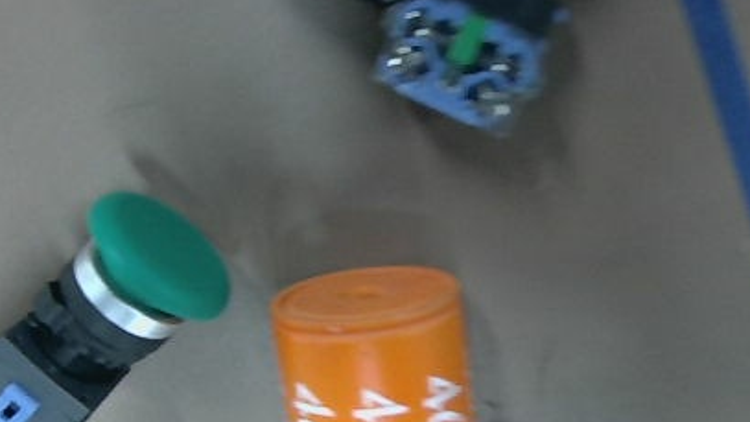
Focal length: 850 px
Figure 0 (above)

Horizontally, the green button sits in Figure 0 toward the left.
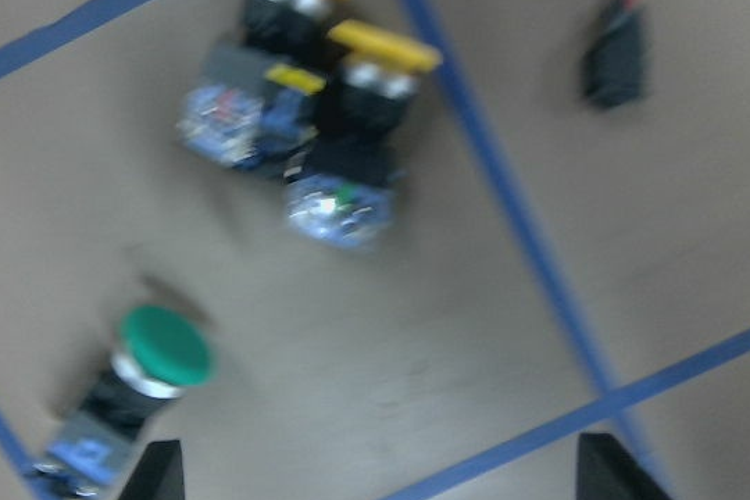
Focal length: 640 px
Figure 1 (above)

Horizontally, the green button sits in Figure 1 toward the left.
